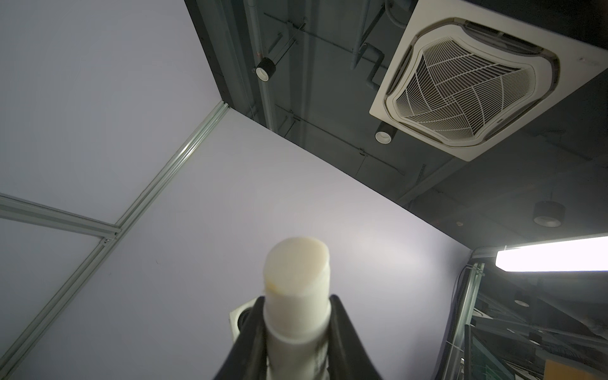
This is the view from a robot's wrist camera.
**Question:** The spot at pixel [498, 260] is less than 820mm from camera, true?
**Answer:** yes

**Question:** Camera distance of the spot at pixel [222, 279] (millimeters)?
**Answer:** 653mm

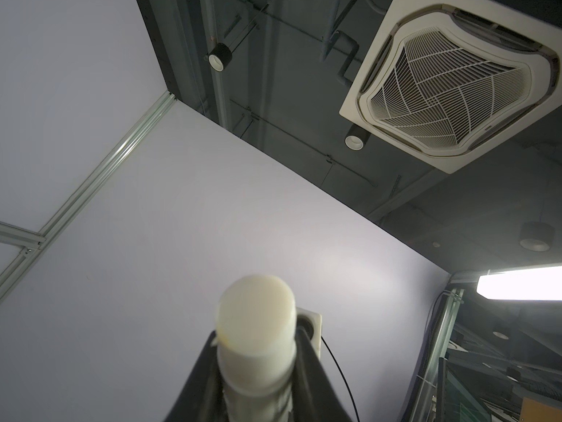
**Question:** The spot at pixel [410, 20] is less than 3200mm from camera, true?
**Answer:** yes

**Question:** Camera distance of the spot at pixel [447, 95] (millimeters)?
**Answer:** 1540mm

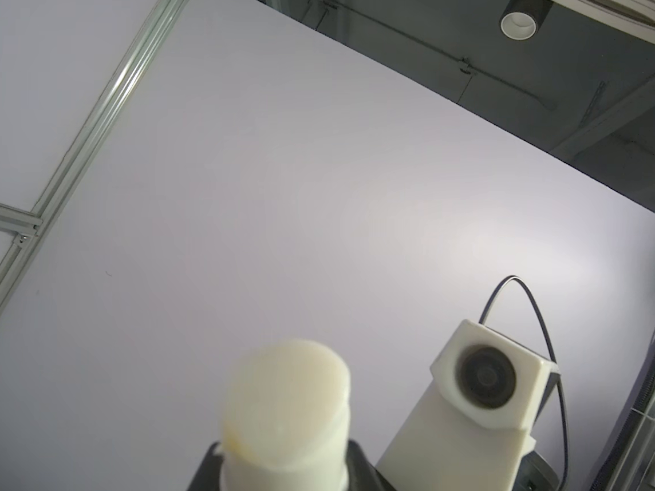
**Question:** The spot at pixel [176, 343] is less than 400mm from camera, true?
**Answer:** no

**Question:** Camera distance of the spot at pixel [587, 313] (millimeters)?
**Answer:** 665mm

